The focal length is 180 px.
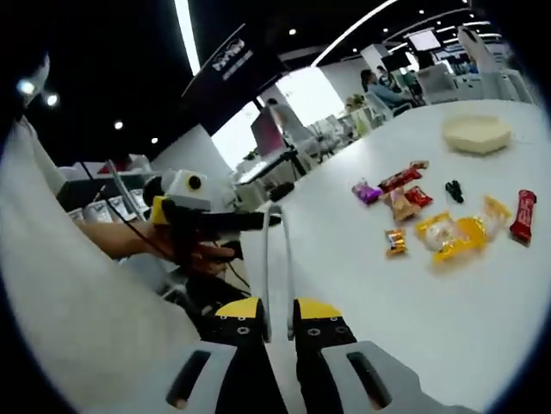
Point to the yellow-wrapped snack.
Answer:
(455, 237)

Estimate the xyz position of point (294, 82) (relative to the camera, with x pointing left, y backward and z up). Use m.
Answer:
(-0.441, -4.099, 3.667)

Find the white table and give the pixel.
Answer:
(448, 328)

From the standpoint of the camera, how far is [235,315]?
8.1cm

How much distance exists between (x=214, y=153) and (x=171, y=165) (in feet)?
3.936

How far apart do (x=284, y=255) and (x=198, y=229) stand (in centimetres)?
14.9

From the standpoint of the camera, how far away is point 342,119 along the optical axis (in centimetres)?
374.9

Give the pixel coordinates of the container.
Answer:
(476, 133)

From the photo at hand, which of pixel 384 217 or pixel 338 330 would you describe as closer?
pixel 338 330

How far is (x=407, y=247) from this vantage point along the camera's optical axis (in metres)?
0.168

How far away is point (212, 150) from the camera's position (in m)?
4.012

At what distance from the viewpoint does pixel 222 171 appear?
4.126m

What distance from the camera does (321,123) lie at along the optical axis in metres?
3.806

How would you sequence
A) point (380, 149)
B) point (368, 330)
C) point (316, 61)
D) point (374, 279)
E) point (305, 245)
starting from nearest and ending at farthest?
point (368, 330) → point (374, 279) → point (305, 245) → point (380, 149) → point (316, 61)

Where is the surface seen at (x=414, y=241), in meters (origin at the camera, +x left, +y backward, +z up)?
(-0.156, -0.166, -0.032)

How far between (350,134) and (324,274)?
434.4cm

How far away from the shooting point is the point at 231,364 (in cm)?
4.4

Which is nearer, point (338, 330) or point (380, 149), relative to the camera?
point (338, 330)

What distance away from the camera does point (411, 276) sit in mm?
138

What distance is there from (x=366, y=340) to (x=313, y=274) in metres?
0.120
